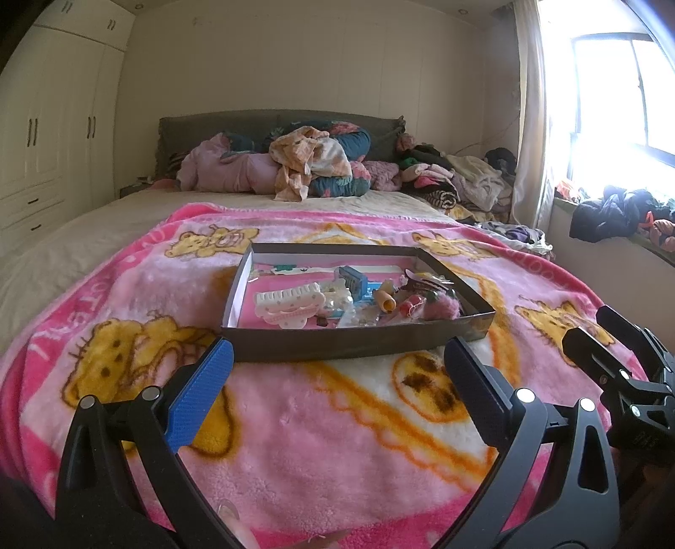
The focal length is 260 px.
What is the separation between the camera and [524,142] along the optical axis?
1378mm

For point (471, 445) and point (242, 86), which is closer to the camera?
point (471, 445)

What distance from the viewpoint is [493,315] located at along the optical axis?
0.866 ft

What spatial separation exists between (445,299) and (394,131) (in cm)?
208.8

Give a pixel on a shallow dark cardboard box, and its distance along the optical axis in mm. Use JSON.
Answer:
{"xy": [355, 342], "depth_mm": 231}

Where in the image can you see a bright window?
[612,97]

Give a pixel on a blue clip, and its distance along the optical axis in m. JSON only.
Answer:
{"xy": [352, 279], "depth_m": 0.333}

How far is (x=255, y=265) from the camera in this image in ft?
1.338

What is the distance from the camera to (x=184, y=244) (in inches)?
19.61

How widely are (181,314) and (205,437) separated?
0.559 feet

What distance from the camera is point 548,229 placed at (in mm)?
1451

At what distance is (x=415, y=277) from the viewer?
1.071 feet

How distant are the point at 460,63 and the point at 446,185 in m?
1.656

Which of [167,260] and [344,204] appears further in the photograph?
[344,204]

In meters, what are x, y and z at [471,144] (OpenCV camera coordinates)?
(1.336, -1.230, 2.122)

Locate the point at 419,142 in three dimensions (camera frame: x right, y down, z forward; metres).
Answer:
(0.780, -1.182, 2.152)

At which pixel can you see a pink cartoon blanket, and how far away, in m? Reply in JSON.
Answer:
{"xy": [321, 422], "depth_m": 0.172}

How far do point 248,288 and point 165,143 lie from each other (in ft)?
7.262

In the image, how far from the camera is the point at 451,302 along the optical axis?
0.246 meters

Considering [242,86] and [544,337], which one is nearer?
[544,337]

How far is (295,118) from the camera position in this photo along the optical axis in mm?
1845

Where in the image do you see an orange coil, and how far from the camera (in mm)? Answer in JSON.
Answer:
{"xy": [386, 300], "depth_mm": 279}

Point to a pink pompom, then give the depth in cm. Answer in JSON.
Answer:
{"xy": [443, 311], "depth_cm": 24.4}
